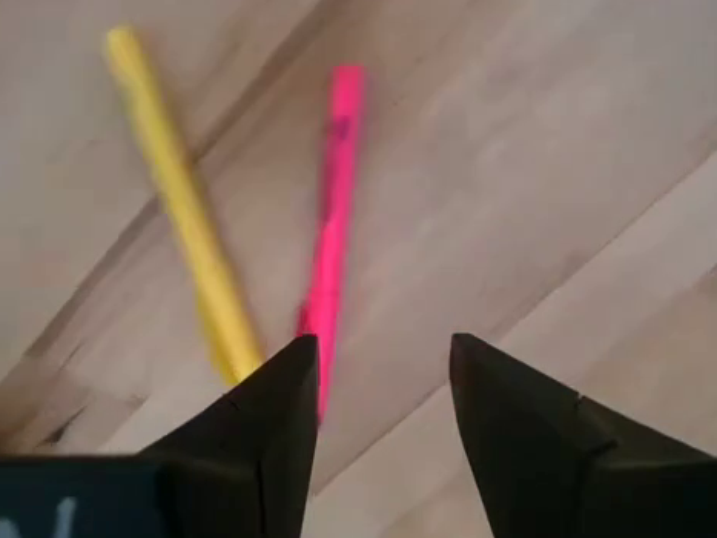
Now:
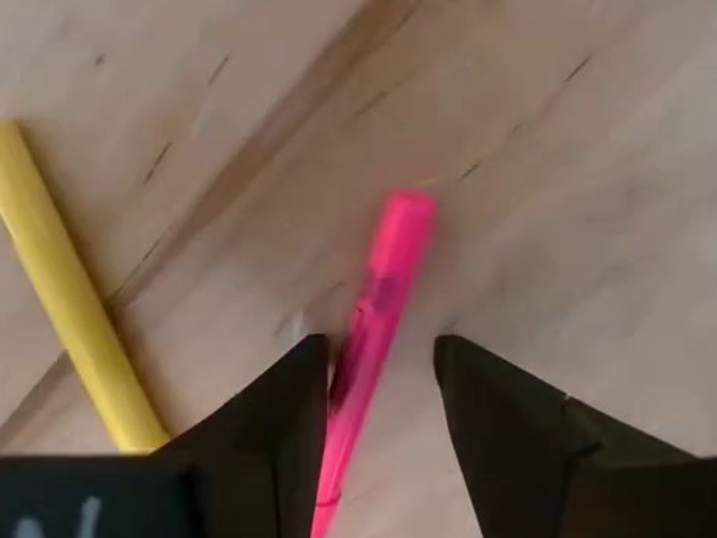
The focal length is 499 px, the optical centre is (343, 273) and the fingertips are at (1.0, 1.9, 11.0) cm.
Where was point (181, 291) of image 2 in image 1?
[236, 150]
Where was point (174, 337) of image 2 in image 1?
[230, 184]
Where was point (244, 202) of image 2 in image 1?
[277, 88]
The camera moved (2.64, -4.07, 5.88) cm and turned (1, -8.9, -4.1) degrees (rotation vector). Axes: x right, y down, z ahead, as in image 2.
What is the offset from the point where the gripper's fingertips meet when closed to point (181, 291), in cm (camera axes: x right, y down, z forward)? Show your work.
In image 1: (236, 150)
Lens distortion: small
Without the rotation = (236, 150) rotated by (-1, 8.9, 4.1) degrees = (324, 157)
Disparity in x = 324 - 181 = 143 px
Pixels from centre = 324 - 343 = -19 px
Depth = (focal length × move right - pixels from centre × move ahead) / disparity = (499 × 2.64 - (-19) × 5.88) / 143 = (1317.36 - (-111.72)) / 143 = 1429.08 / 143 = 10.0 cm
Right of the camera = (x - centre x) × depth / focal length = (181 - 343) × 10.0 / 499 = -3.2 cm
Down from the camera = (y - centre y) × depth / focal length = (291 - 273) × 10.0 / 499 = 0.4 cm
Offset = (right, down, depth) - fingertips = (-3.2, 0.4, 10.0) - (1.0, 1.9, 11.0) = (-4.2, -1.5, -1.0) cm
Between the fingers? no
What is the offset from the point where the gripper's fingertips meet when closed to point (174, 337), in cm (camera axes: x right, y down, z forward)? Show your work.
In image 1: (230, 184)
Lens distortion: small
Without the rotation = (230, 184) rotated by (-1, 8.9, 4.1) degrees = (316, 190)
Disparity in y = 190 - 337 = -147 px
Pixels from centre = 190 - 273 = -83 px
Depth = (focal length × move down - pixels from centre × move ahead) / disparity = (499 × (-4.07) - (-83) × 5.88) / (-147) = (-2030.93 - (-488.04)) / (-147) = -1542.89 / (-147) = 10.5 cm
Right of the camera = (x - centre x) × depth / focal length = (174 - 343) × 10.5 / 499 = -3.6 cm
Down from the camera = (y - centre y) × depth / focal length = (337 - 273) × 10.5 / 499 = 1.3 cm
Offset = (right, down, depth) - fingertips = (-3.6, 1.3, 10.5) - (1.0, 1.9, 11.0) = (-4.6, -0.6, -0.5) cm
Between the fingers? maybe
